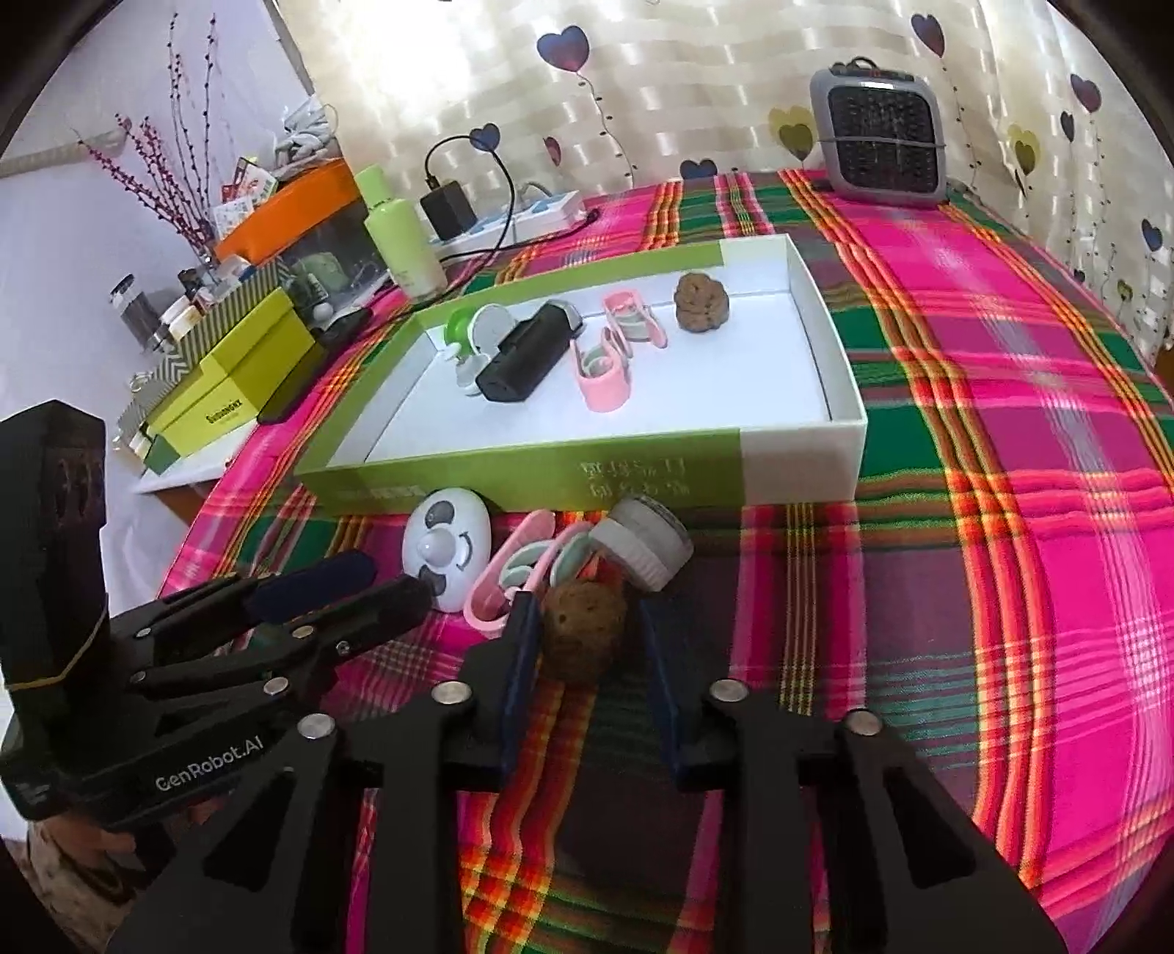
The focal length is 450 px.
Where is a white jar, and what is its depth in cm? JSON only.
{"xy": [646, 544], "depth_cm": 12.0}
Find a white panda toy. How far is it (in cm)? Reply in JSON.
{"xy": [448, 547], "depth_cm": 14.5}
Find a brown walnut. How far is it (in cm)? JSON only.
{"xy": [584, 632], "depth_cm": 11.3}
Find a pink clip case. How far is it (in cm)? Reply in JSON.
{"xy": [514, 573], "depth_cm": 13.9}
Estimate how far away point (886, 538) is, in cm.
11.7
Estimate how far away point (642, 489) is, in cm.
14.5
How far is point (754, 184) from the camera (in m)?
0.365
